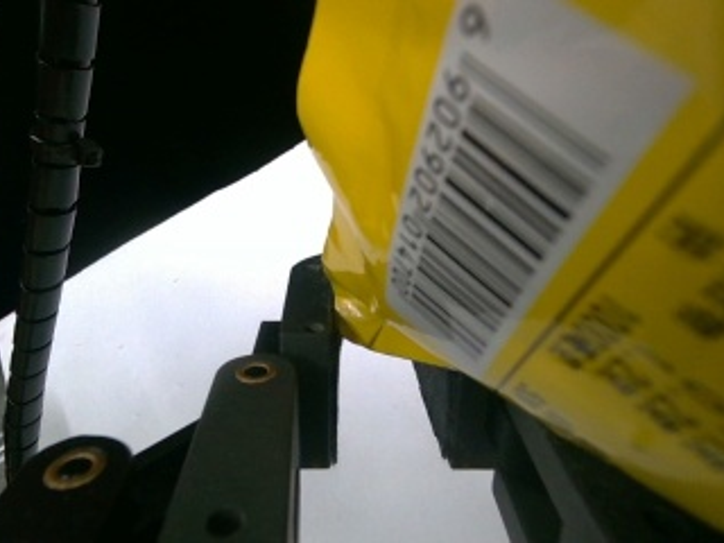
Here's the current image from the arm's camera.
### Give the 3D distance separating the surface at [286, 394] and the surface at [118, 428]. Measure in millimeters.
222 millimeters

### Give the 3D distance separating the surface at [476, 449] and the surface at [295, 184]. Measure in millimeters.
304 millimeters

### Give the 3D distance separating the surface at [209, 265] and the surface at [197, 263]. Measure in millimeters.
11 millimeters

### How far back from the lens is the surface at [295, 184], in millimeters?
365 millimeters

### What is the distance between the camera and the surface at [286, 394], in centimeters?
6.8 centimeters

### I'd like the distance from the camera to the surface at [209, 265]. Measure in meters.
0.320 meters

